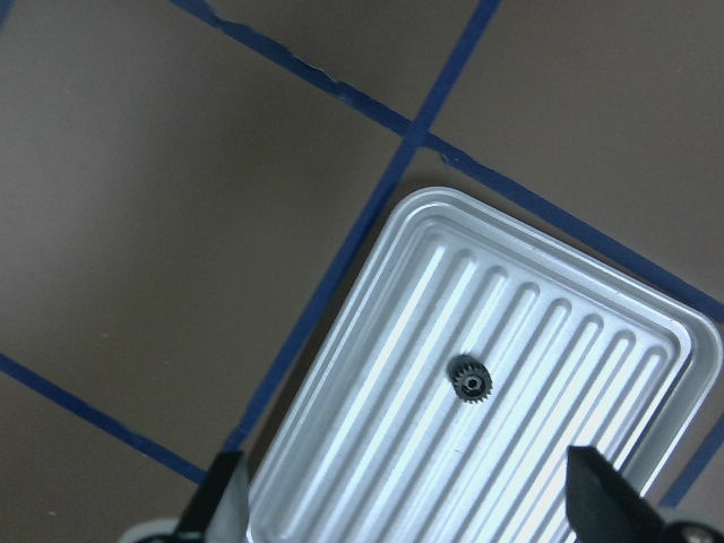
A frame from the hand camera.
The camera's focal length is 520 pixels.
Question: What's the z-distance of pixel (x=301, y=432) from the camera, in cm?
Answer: About 30.7 cm.

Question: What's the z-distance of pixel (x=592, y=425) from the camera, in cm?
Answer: Close to 29.8 cm.

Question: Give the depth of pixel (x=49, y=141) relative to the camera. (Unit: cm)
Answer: I'd say 29.8 cm.

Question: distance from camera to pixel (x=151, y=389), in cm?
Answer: About 31.1 cm.

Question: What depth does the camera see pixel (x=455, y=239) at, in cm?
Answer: That's 28.9 cm.

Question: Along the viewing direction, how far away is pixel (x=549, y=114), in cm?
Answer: I'd say 28.1 cm.

